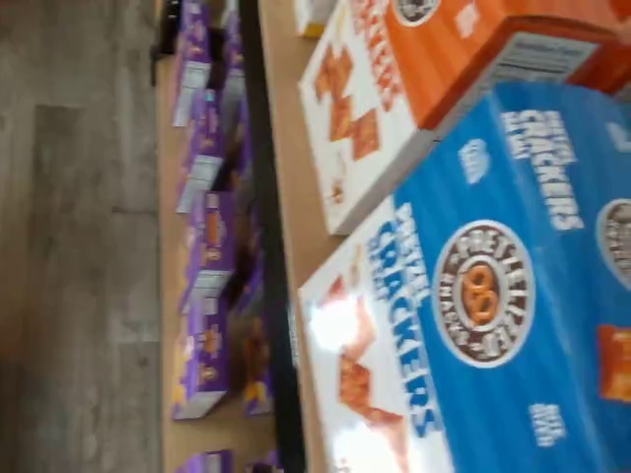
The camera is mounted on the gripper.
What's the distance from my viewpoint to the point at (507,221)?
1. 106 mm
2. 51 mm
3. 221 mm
3
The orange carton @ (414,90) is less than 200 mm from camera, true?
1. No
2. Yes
1
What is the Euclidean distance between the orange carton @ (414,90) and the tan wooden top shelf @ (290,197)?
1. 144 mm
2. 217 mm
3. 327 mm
1
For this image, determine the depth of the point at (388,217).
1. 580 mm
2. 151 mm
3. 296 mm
3
